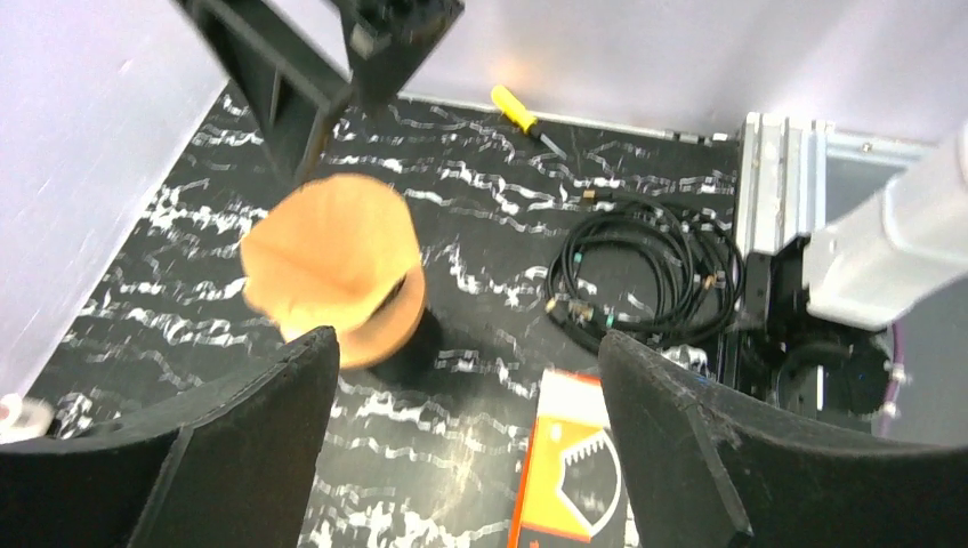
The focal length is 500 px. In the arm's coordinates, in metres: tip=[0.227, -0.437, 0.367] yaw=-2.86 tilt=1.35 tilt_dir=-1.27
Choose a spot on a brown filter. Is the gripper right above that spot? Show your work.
Brown filter: at (331, 250)
Going straight down, the gripper lands at: (501, 466)
Gap right in the picture ≈ -0.116 m
Gap up in the picture ≈ 0.129 m
Picture right, in the arm's axes = (cos(yaw), sin(yaw)) = (cos(-2.86), sin(-2.86)) = (-0.961, -0.278)
Picture up, in the arm's axes = (-sin(yaw), cos(yaw)) = (0.278, -0.961)
Move = gap right × picture right + gap up × picture up = -0.116 × (-0.961, -0.278) + 0.129 × (0.278, -0.961) = (0.147, -0.092) m
New position = tip + move = (0.227, -0.437) + (0.147, -0.092) = (0.374, -0.529) m
Distance to move = √(0.147² + (-0.092)²) = 0.173 m
Lined up (within 0.02 m)? 0.173 ≥ 0.02, so no
